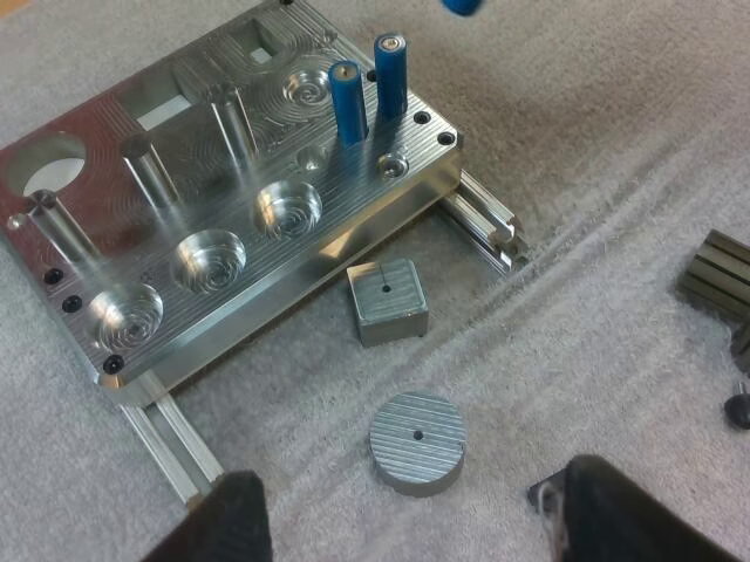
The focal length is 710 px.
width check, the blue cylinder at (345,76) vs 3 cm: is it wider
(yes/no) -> no
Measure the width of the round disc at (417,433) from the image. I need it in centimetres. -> Approximately 4.8 cm.
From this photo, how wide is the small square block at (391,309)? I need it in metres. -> The small square block at (391,309): about 0.039 m.
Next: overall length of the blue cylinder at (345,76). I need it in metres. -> Around 0.049 m, longest side.
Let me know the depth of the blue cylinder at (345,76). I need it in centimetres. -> Around 38.8 cm.
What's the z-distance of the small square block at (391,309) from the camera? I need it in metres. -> I'd say 0.402 m.
